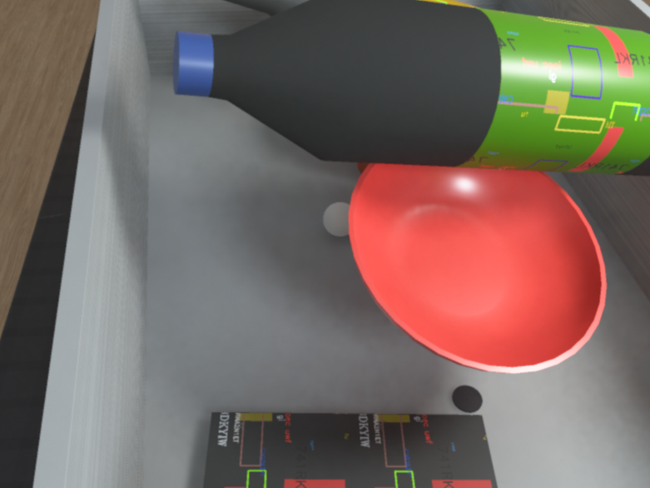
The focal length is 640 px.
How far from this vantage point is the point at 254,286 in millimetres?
483

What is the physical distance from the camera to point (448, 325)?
1.235 feet

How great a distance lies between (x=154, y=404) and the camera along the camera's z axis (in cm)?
40.9

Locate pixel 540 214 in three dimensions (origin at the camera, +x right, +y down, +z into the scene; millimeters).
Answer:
(141, -19, 416)

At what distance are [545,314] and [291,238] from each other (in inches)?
8.49

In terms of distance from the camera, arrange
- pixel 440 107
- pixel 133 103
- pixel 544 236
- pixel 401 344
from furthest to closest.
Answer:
pixel 133 103
pixel 401 344
pixel 544 236
pixel 440 107

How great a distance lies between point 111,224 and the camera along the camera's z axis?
338 mm

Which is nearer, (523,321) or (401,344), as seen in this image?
(523,321)

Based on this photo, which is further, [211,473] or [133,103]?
[133,103]

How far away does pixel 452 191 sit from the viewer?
422 mm

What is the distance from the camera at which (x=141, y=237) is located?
18.39 inches

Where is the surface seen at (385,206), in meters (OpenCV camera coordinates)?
(0.038, -0.024, 0.399)

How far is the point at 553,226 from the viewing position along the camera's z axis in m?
0.412

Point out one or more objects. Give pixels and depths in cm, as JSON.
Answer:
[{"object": "coin", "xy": [467, 399], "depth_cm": 42.3}, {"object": "bowl", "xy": [478, 263], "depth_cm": 40.5}, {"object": "bottle", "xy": [438, 85], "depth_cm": 31.1}, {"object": "ball", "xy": [337, 219], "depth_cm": 50.7}]

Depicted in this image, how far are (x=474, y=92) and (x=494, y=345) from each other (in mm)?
146

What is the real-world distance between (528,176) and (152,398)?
28.3 centimetres

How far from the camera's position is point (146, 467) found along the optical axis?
0.380 metres

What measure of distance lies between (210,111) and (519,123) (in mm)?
384
